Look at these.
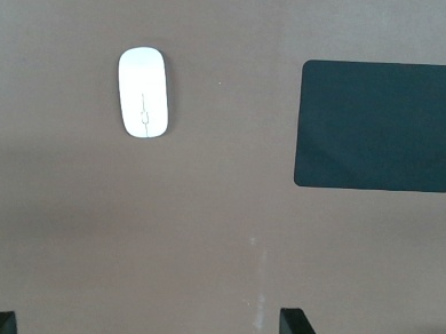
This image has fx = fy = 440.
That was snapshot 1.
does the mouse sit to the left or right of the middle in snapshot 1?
left

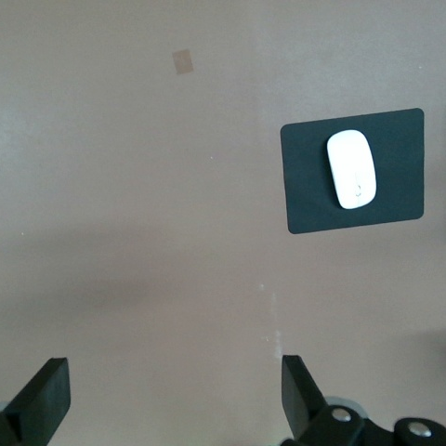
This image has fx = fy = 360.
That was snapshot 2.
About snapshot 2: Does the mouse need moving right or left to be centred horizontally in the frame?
left

